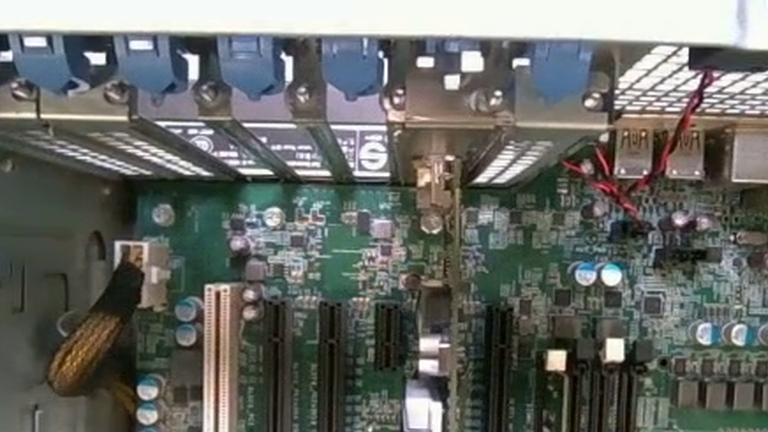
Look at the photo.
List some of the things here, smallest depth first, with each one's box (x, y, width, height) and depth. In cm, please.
1. blue plastic clip: [321, 37, 61, 64], 13.3 cm
2. blue plastic clip: [528, 41, 66, 63], 13.4 cm
3. blue plastic clip: [217, 37, 68, 64], 13.4 cm
4. blue plastic clip: [114, 35, 74, 60], 13.5 cm
5. blue plastic clip: [9, 34, 93, 61], 13.6 cm
6. black cable bundle: [46, 259, 98, 138], 19.4 cm
7. red and black wire: [564, 72, 151, 147], 24.8 cm
8. black RAM slot: [373, 302, 29, 68], 25.5 cm

